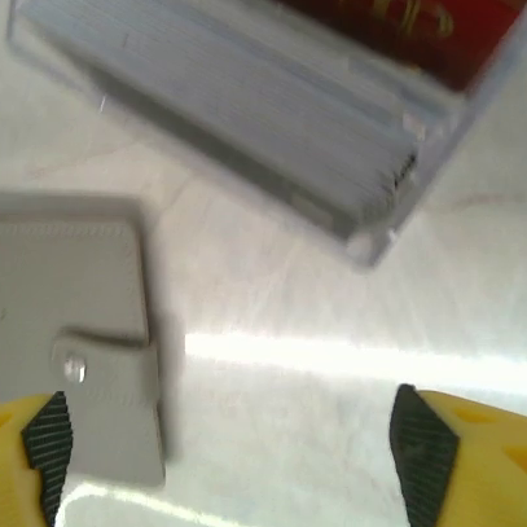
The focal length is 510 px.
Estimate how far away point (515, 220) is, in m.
0.130
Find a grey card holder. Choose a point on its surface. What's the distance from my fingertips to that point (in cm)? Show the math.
Where the fingertips would meet: at (231, 419), depth ≈ 9.3 cm
Grey card holder: at (55, 280), depth ≈ 19.5 cm
Ahead = object depth - fingertip depth = 19.5 - 9.3 = 10.2 cm
Right of the fingertips ≈ -6.6 cm
Down from the fingertips ≈ -1.5 cm
Straight-line distance = √(ahead² + right² + down²) = √(10.2² + (-6.6)² + (-1.5)²) = 12.2 cm
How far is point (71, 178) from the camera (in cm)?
18.3
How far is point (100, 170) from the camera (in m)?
0.178
